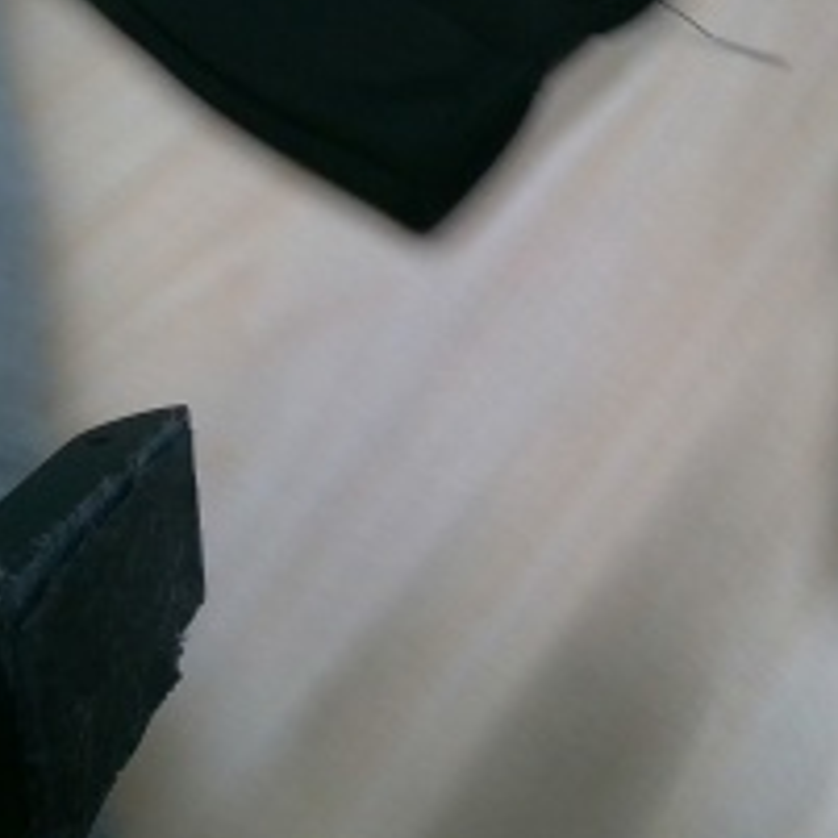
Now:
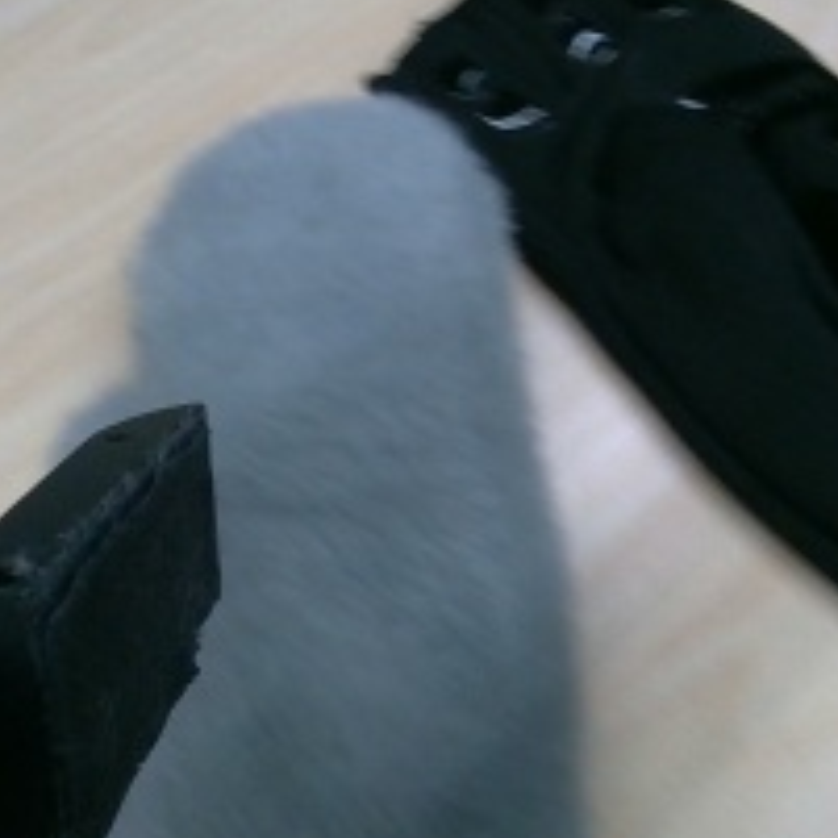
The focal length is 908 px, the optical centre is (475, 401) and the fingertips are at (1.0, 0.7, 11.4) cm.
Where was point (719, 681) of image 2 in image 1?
[222, 287]
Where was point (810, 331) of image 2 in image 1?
out of view
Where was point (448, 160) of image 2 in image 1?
out of view
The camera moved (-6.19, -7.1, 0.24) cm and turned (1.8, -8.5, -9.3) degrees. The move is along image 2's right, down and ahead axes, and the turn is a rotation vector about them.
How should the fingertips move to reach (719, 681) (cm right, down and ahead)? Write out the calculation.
In image 1: (222, 287)
Lens distortion: small
Without the rotation = (222, 287) rotated by (-1.8, 8.5, 9.3) degrees = (381, 291)
Parallax in y = 291 - 681 = -390 px
Pixels from centre = 291 - 401 = -110 px
Depth = (focal length * move down - pixels from centre * move ahead) / parallax = (908 * (-7.1) - (-110) * 0.24) / (-390) = (-6446.8 - (-26.4)) / (-390) = -6420.4 / (-390) = 16.5 cm
Right of the camera = (x - centre x) * depth / focal length = (719 - 475) * 16.5 / 908 = 4.4 cm
Down from the camera = (y - centre y) * depth / focal length = (681 - 401) * 16.5 / 908 = 5.1 cm
Offset = (right, down, depth) - fingertips = (4.4, 5.1, 16.5) - (1.0, 0.7, 11.4) = (3.4, 4.4, 5.1) cm
Between the fingers? no
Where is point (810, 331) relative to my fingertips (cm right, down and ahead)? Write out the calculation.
In image 1: out of view, so can't triangulate
Depth: about 18.2 cm
Right of the camera = (x - centre x) * depth / focal length = (810 - 475) * 18.2 / 908 = 6.7 cm
Down from the camera = (y - centre y) * depth / focal length = (331 - 401) * 18.2 / 908 = -1.4 cm
Offset = (right, down, depth) - fingertips = (6.7, -1.4, 18.2) - (1.0, 0.7, 11.4) = (5.7, -2.1, 6.8) cm
Between the fingers? no
